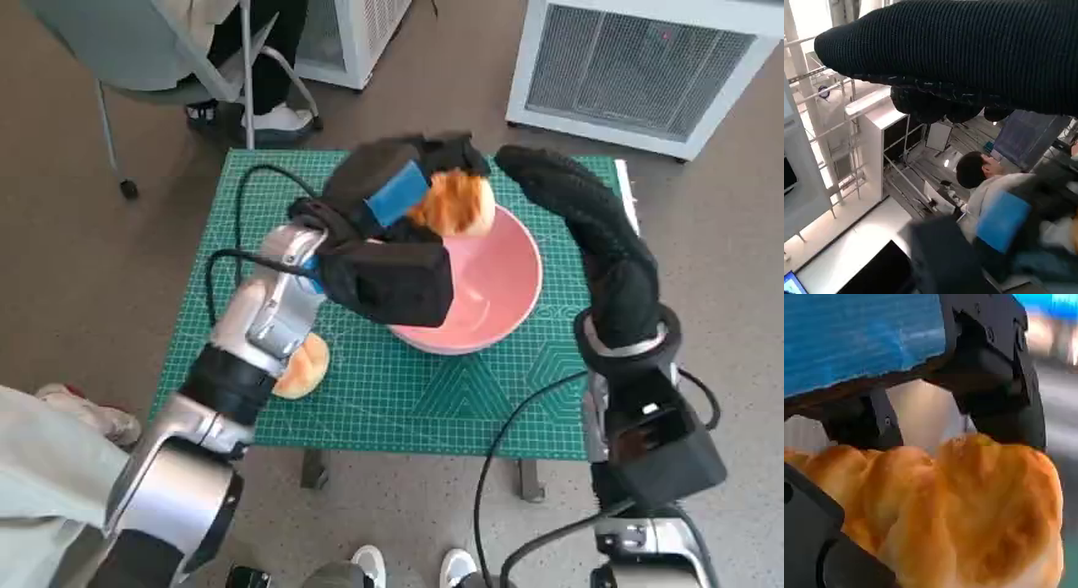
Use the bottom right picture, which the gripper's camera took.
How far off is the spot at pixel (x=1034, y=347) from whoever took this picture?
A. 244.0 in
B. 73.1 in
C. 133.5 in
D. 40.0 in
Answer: D
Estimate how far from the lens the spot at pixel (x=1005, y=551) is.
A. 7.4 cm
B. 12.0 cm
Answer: B
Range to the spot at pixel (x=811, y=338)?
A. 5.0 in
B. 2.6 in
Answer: B
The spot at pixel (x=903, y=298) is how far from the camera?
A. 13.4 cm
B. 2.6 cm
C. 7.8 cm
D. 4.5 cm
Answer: C
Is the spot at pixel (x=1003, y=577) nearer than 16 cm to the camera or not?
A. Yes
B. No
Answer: A
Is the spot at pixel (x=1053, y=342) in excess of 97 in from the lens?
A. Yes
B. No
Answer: B
